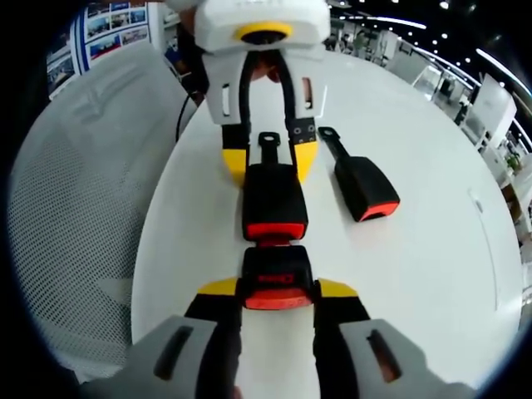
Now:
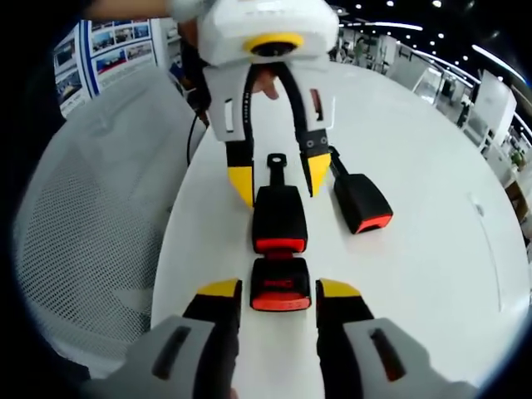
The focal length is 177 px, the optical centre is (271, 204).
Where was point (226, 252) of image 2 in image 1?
[214, 238]
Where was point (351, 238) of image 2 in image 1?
[354, 227]
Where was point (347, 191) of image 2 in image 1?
[349, 173]
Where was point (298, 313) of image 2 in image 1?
[297, 312]
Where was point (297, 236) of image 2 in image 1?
[295, 220]
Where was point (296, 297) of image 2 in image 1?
[296, 294]
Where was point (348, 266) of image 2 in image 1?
[351, 257]
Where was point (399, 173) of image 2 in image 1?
[400, 162]
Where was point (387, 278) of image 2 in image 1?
[391, 271]
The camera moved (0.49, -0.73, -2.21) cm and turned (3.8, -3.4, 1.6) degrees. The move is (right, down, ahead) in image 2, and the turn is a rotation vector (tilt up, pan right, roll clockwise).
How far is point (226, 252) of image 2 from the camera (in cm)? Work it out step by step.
Same point in image 1: (214, 238)
Lens distortion: small
Corrected for the turn = (214, 238) rotated by (-3.8, 3.4, -1.6) degrees = (226, 251)
Disparity in y = 251 - 252 = -1 px, too small to triangulate
Estimated depth ≈ 17.2 cm
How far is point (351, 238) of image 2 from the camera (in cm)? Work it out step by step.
Same point in image 1: (354, 227)
Lens distortion: too large to triangulate
Estimated depth ≈ 17.4 cm
